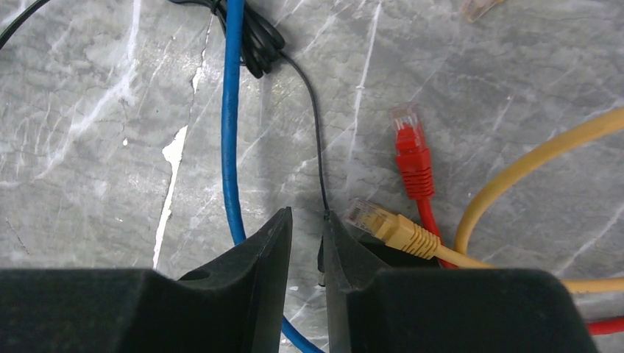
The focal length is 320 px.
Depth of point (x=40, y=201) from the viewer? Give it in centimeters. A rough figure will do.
In this image, the depth of point (x=40, y=201) is roughly 18 centimeters.
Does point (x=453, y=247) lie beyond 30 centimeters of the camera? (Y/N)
N
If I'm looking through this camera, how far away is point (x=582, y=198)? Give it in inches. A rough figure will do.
The range from the camera to point (x=582, y=198) is 6 inches.
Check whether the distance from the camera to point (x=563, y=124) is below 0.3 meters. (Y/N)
Y
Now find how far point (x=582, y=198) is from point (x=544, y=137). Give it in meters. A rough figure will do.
The estimated distance from point (x=582, y=198) to point (x=544, y=137) is 0.04 meters.
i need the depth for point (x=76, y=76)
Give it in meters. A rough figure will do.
The z-distance from the camera to point (x=76, y=76) is 0.16 meters.
